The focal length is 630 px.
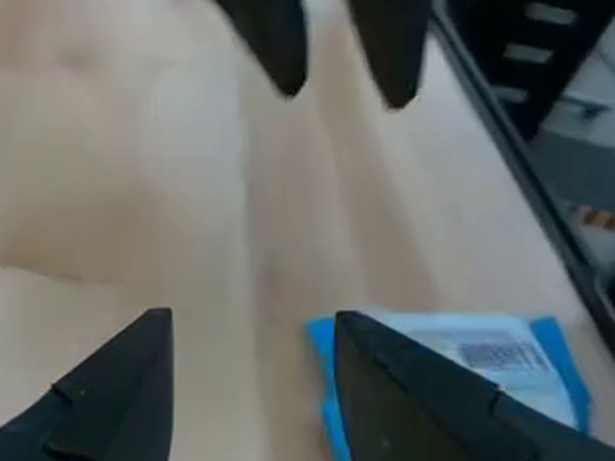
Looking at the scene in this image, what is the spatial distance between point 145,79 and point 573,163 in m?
2.149

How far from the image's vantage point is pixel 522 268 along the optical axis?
0.923 ft

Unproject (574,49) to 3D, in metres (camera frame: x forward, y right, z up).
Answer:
(0.649, 0.249, 0.172)

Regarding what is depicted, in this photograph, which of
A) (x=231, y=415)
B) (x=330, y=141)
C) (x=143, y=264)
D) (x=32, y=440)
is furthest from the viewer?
(x=330, y=141)

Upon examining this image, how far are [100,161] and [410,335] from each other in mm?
136

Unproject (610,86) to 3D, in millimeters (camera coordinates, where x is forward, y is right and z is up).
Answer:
(2748, 1184, 574)

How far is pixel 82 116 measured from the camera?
0.265 meters

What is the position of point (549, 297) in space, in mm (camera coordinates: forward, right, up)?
(272, 95, -27)

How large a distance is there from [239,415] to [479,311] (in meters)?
0.110

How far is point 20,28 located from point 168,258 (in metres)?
0.169

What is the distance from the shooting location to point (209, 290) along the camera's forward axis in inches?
8.56

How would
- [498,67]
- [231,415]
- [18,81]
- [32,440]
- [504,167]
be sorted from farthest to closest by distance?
1. [498,67]
2. [504,167]
3. [18,81]
4. [231,415]
5. [32,440]

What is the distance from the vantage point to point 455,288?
258 millimetres

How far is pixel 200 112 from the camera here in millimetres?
295

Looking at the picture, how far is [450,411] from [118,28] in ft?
1.020

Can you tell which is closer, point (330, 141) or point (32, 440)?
point (32, 440)

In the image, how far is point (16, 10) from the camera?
313 mm

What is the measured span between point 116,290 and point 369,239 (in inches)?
4.25

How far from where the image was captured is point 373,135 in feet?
1.063

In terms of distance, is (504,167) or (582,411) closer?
(582,411)

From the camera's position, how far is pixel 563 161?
7.272 feet

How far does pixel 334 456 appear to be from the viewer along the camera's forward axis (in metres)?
0.187
